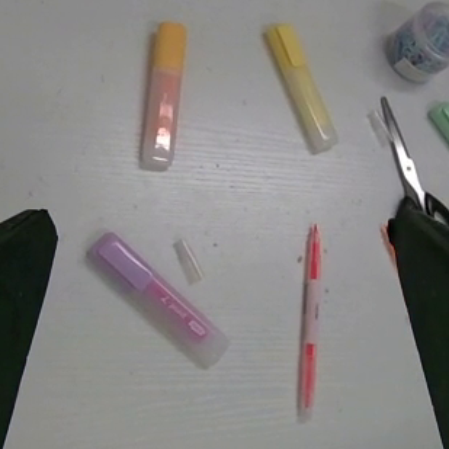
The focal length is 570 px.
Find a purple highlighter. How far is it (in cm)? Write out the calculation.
Location: (148, 289)
Edges: (96, 242), (219, 356)
Span in the image = sqrt((219 - 96)**2 + (356 - 242)**2) = 168 px
True span ~ 11.7 cm
Distance from the camera = focal length * true span / span in the image = 570 * 11.7 / 168 = 39.7 cm
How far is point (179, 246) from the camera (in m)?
0.419
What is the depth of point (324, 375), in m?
0.429
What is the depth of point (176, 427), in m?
0.381
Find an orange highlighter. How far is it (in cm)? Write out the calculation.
Location: (159, 140)
Edges: (156, 168), (172, 23)
Span in the image = sqrt((172 - 156)**2 + (168 - 23)**2) = 146 px
True span ~ 11.8 cm
Distance from the camera = focal length * true span / span in the image = 570 * 11.8 / 146 = 46.1 cm
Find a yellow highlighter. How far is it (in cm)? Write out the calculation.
Location: (281, 35)
Edges: (277, 25), (326, 148)
Span in the image = sqrt((326 - 277)**2 + (148 - 25)**2) = 132 px
True span ~ 11.4 cm
Distance from the camera = focal length * true span / span in the image = 570 * 11.4 / 132 = 49.2 cm
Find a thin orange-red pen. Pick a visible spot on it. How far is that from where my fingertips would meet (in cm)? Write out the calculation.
Where the fingertips would meet: at (222, 221), depth ~ 14.9 cm
Thin orange-red pen: at (314, 268), depth ~ 44.8 cm
Forward = object depth - fingertip depth = 44.8 - 14.9 = 29.9 cm
Right of the fingertips ~ 6.0 cm
Down from the fingertips ~ 6.9 cm
Straight-line distance = sqrt(forward**2 + right**2 + down**2) = sqrt(29.9**2 + 6.0**2 + 6.9**2) = 31.3 cm
